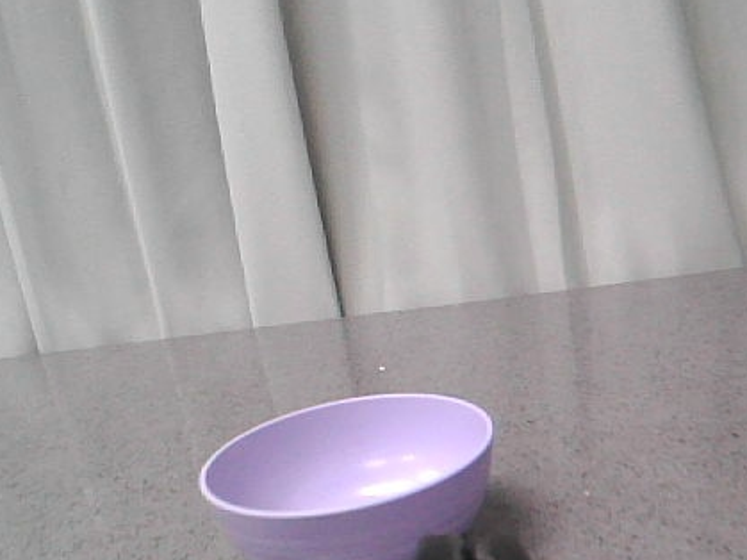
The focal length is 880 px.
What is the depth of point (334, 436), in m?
0.459
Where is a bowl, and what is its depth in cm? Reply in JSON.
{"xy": [327, 494], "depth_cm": 44.8}
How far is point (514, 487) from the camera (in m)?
0.471
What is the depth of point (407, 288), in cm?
92.1
